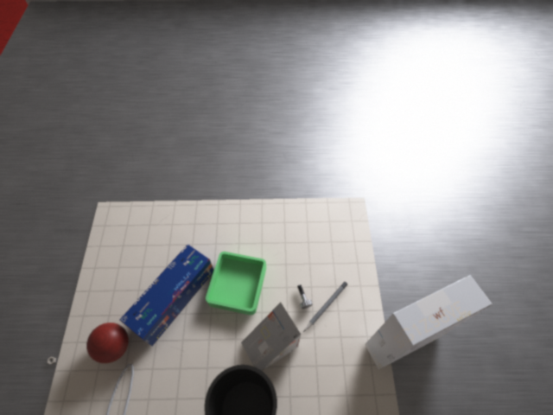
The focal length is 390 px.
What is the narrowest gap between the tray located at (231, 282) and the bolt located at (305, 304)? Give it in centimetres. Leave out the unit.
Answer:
5.6
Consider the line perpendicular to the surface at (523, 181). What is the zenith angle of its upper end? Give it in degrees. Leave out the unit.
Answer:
0
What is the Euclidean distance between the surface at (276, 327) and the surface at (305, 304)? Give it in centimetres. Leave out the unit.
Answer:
7.6
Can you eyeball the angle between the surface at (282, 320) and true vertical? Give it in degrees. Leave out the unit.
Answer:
40
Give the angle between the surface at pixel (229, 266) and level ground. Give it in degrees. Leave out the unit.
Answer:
0
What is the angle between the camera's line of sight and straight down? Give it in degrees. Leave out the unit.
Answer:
31
